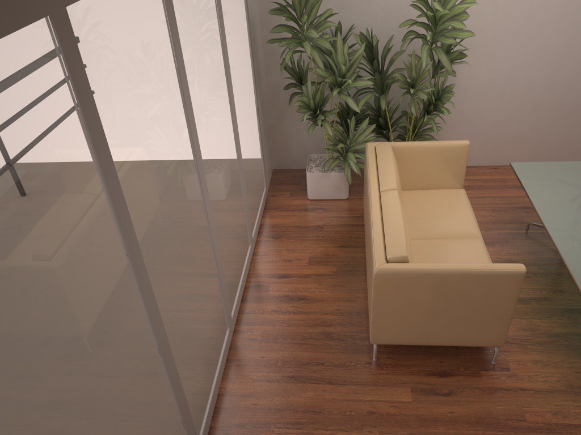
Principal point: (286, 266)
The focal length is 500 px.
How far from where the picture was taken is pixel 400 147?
4.25 meters

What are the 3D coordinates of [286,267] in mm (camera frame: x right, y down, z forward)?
(-5, 13, 4305)

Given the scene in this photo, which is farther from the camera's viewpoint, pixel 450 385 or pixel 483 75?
pixel 483 75

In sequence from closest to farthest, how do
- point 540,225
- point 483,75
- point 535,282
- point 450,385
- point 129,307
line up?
point 129,307
point 450,385
point 535,282
point 540,225
point 483,75

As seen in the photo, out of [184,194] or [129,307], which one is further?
[184,194]

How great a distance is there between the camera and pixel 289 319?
3.80m

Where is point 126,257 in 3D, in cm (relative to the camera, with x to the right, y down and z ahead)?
(-61, -3, 191)

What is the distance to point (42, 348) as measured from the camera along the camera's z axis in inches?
54.4

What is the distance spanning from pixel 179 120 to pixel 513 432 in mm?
2558

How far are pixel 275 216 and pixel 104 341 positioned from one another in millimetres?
3350

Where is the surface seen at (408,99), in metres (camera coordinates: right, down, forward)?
(1.24, -1.71, 5.13)

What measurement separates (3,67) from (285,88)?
12.0 feet

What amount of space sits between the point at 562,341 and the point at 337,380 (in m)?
1.59

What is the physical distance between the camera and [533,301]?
12.4 ft

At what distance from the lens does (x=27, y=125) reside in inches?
51.7

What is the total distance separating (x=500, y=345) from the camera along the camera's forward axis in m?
3.22

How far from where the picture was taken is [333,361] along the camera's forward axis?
3443 mm

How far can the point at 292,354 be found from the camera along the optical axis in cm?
352

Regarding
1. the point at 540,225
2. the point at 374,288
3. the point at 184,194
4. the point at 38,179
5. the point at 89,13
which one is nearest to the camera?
the point at 38,179

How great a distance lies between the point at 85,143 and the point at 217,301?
5.82 feet

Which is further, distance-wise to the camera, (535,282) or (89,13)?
(535,282)

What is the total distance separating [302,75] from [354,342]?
2.60m

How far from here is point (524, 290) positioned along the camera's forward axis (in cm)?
388
